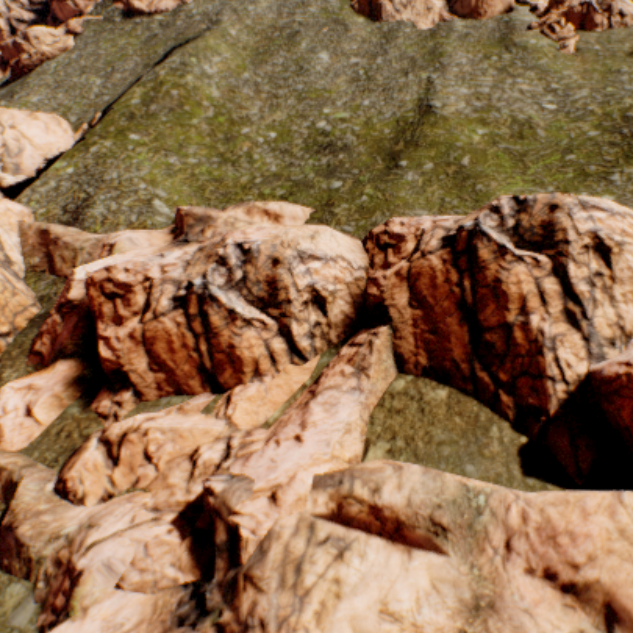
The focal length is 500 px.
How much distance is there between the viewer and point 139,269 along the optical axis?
3247cm

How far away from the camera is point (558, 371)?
21.9 metres

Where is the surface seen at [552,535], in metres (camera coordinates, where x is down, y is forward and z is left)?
(7.87, 17.84, -8.59)

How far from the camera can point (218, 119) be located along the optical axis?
5861 centimetres

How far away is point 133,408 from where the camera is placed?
1227 inches

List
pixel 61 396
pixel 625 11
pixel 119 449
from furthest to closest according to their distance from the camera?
pixel 625 11 > pixel 61 396 > pixel 119 449

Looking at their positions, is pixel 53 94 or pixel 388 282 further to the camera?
pixel 53 94

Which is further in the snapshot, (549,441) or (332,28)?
(332,28)

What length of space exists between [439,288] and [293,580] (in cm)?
1550

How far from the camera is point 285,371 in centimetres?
2955

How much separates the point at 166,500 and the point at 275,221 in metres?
24.6

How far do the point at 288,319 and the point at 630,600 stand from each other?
66.2 ft

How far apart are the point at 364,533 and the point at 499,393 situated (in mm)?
9068

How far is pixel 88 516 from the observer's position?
1008 inches

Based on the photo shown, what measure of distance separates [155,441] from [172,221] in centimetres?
2488

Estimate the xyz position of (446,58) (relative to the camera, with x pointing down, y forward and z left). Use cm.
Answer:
(-3270, 5910, -1643)

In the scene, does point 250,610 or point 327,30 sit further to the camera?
point 327,30

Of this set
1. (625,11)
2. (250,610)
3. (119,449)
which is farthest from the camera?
(625,11)

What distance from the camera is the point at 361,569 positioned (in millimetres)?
18478

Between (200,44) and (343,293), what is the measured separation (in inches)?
2142

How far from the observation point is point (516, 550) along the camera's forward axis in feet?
60.1

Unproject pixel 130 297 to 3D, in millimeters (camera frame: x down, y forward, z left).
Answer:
(-1309, 32289, 11076)

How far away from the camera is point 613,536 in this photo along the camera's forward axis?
16.5m
